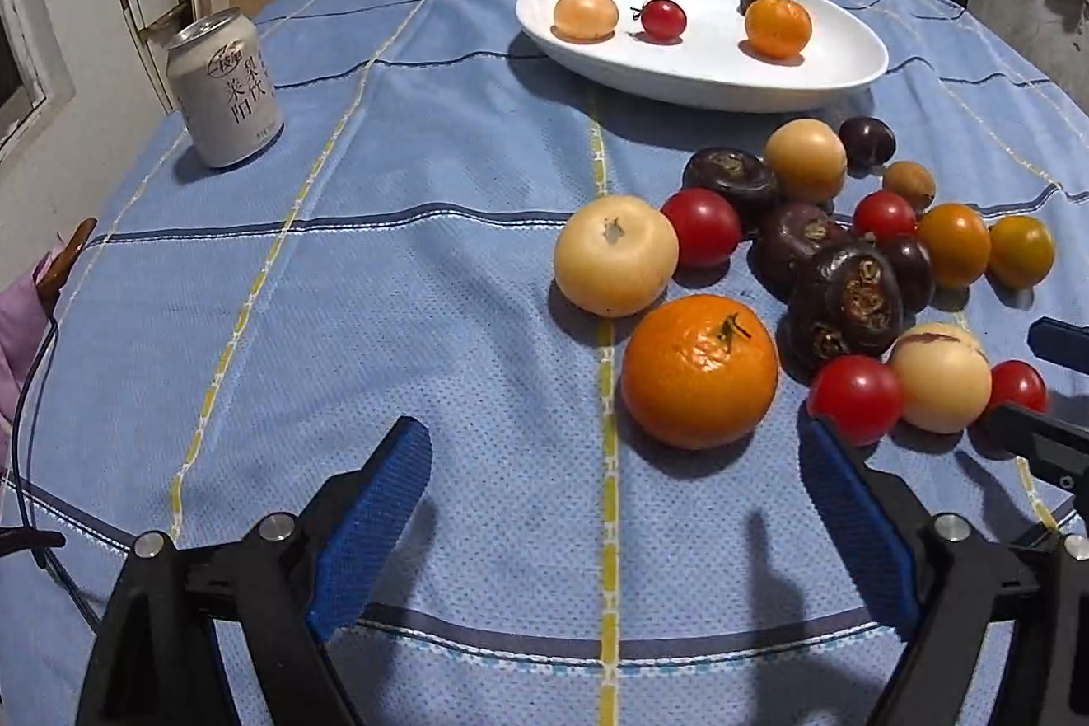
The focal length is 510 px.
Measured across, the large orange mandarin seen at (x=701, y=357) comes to 4.4 centimetres.
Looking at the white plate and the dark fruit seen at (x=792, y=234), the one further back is the white plate.
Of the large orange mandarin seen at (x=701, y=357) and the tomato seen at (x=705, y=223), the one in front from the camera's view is the large orange mandarin.
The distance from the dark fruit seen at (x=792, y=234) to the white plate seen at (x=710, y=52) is 19.0 centimetres.
